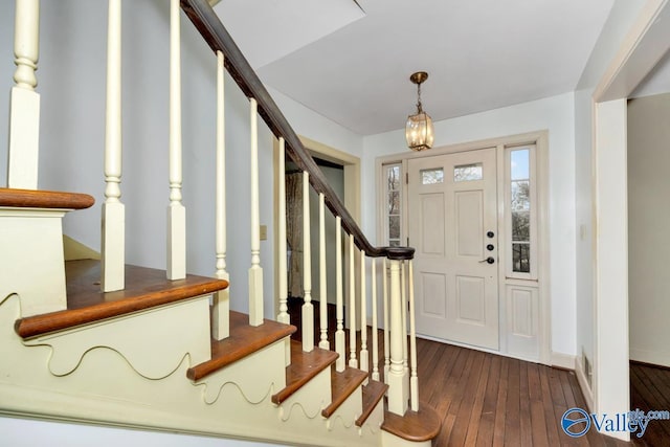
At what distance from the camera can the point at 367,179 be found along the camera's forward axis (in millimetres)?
3383

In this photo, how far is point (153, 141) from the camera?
118 cm

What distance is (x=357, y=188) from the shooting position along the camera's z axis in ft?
10.9

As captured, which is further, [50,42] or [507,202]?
[507,202]

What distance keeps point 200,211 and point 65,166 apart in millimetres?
495

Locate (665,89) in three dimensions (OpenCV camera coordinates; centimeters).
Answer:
(264, -107, 221)

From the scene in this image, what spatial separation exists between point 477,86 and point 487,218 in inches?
47.3

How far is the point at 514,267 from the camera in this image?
8.58 ft

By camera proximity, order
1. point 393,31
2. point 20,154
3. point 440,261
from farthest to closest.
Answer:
point 440,261 > point 393,31 > point 20,154

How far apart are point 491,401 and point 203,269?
213cm

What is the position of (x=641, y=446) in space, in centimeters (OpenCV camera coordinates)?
(172, 125, 155)

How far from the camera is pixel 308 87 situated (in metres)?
2.24

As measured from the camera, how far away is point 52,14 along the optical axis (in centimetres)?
92

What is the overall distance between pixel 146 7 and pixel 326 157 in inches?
77.3

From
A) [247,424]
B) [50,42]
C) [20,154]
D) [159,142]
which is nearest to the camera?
[20,154]

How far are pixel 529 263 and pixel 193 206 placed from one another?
279 centimetres

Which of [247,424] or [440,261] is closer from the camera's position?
[247,424]

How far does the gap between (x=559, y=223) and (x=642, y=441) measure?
148cm

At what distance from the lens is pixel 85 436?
0.47m

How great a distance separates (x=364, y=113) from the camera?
275 centimetres

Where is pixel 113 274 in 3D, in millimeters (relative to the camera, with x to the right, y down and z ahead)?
(-418, 97, 522)

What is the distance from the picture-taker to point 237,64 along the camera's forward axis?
0.80m

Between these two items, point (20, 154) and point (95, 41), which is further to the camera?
point (95, 41)
